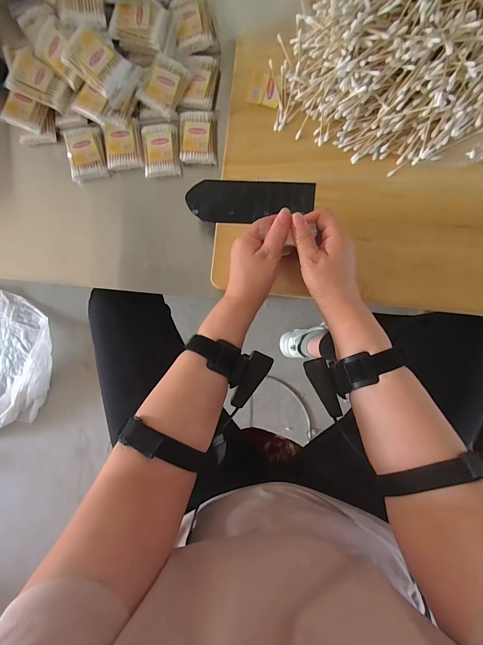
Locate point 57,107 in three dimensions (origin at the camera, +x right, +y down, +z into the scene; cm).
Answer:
(-27.4, -32.0, 46.3)

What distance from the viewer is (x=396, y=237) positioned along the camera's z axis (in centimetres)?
43.8

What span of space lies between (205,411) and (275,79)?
448mm

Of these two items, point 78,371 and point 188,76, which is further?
point 78,371

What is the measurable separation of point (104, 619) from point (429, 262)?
49.8 cm

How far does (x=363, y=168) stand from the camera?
43.1 centimetres

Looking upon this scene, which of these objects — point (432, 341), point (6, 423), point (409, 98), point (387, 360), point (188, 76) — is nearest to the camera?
point (387, 360)

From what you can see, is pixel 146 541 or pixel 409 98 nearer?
pixel 146 541

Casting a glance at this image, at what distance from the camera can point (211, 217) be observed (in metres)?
0.447

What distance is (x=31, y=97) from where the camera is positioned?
1.497 feet

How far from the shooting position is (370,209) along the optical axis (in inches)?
17.21

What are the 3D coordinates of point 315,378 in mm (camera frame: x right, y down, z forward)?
(88, 67, 372)

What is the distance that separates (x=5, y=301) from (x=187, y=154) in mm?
827

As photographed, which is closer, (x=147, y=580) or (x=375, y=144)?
(x=147, y=580)

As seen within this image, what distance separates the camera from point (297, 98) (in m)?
0.421

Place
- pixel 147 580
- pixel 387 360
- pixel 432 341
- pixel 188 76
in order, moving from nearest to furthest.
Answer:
pixel 147 580
pixel 387 360
pixel 188 76
pixel 432 341

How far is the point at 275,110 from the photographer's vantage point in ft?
1.420

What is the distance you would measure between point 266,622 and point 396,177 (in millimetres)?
499

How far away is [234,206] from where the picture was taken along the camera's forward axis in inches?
17.46

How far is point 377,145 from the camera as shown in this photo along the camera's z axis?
1.382 feet

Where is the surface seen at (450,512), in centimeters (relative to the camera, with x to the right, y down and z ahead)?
(17.8, 16.1, 26.4)

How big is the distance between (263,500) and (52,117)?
0.629 metres

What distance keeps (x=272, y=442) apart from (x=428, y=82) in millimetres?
540
